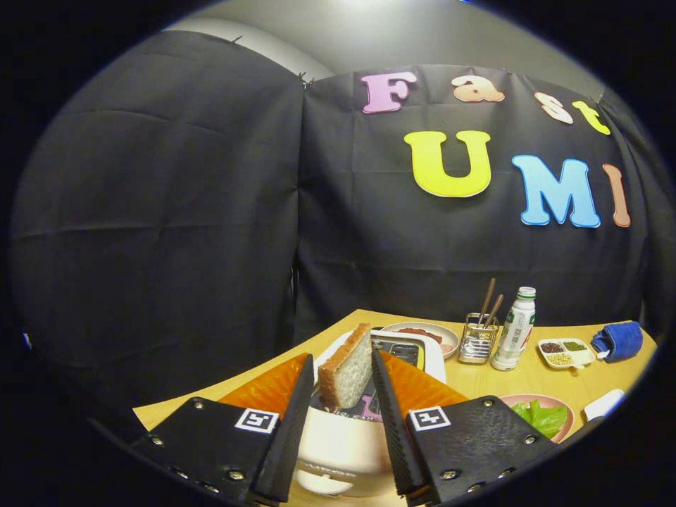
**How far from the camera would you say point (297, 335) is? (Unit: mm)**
Roughly 998 mm from the viewpoint.

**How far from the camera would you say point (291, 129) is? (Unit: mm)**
Roughly 905 mm from the viewpoint.

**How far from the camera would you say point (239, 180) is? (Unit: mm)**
Roughly 717 mm from the viewpoint.

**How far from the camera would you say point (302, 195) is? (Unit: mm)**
Roughly 966 mm from the viewpoint.

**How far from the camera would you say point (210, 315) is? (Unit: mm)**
Roughly 629 mm from the viewpoint.

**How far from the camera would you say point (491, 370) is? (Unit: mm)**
Roughly 340 mm from the viewpoint.

